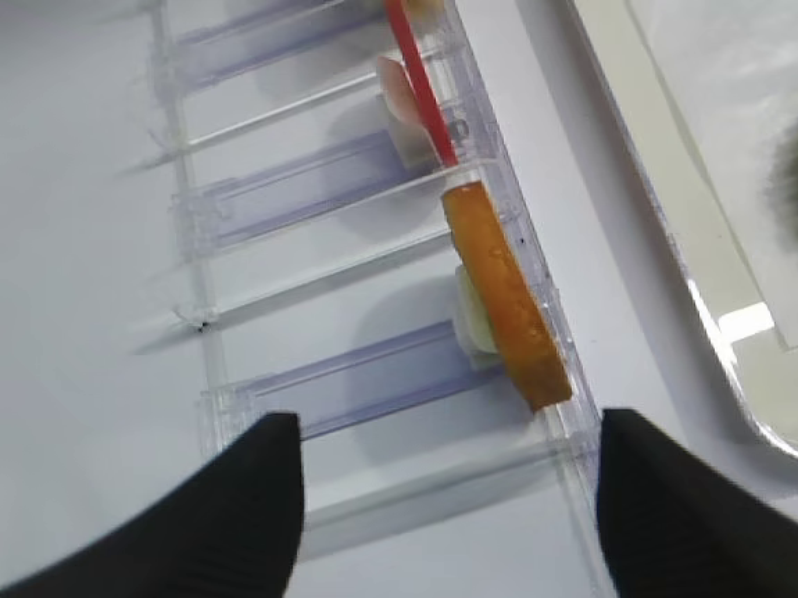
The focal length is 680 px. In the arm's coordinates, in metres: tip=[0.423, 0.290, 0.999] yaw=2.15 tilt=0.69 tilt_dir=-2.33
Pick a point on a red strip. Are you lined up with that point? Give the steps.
Red strip: at (430, 111)
Going straight down, the gripper lands at: (525, 488)
Error right in the image ≈ -0.031 m
Error up in the image ≈ 0.158 m
Image right, in the arm's axes = (cos(yaw), sin(yaw)) = (cos(2.15), sin(2.15)) = (-0.547, 0.837)
Image up, in the arm's axes = (-sin(yaw), cos(yaw)) = (-0.837, -0.547)
Move = error right × image right + error up × image up = -0.031 × (-0.547, 0.837) + 0.158 × (-0.837, -0.547) = (-0.115, -0.112) m
Target = tip + move = (0.423, 0.290) + (-0.115, -0.112) = (0.308, 0.178) m
Distance to move = √((-0.115)² + (-0.112)²) = 0.161 m
Lined up (within 0.02 m)? 0.161 ≥ 0.02, so no
